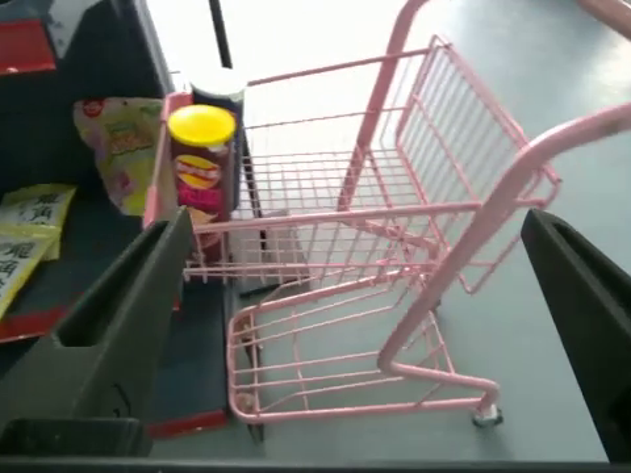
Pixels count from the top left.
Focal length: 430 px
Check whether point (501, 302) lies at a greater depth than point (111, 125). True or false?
True

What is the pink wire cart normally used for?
It is used for carrying goods while shopping.

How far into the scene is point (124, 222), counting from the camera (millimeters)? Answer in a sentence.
Looking through the camera, point (124, 222) is about 780 mm away.

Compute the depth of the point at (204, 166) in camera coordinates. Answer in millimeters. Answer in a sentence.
From the viewpoint of this photo, the point at (204, 166) is 470 mm away.

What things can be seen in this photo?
A pink shopping cart, containers with yellow and white lids, snack packets, dark shelves and gripper fingers.

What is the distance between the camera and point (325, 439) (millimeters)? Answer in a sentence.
The camera depth at point (325, 439) is 1011 mm.

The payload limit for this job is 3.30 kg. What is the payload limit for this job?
3.30 kg

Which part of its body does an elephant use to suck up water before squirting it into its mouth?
An elephant uses its trunk to suck up water.

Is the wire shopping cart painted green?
No, it's pink.

